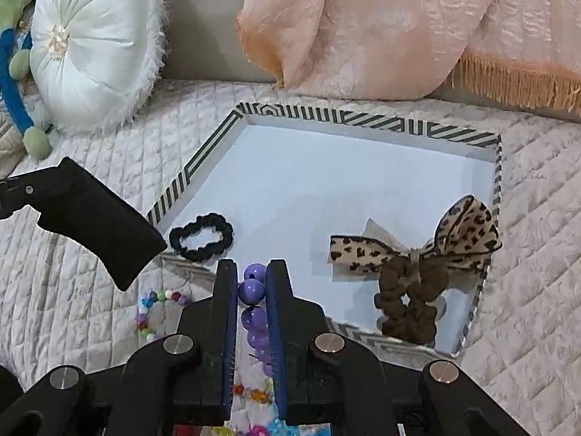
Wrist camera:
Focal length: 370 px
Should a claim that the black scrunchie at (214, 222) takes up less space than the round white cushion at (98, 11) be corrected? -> no
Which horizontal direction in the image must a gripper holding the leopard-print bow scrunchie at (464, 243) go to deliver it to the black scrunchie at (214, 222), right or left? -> left
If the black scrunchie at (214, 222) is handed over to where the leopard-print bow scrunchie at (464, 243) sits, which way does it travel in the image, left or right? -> right
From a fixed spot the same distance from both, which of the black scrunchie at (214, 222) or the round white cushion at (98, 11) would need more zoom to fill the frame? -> the black scrunchie
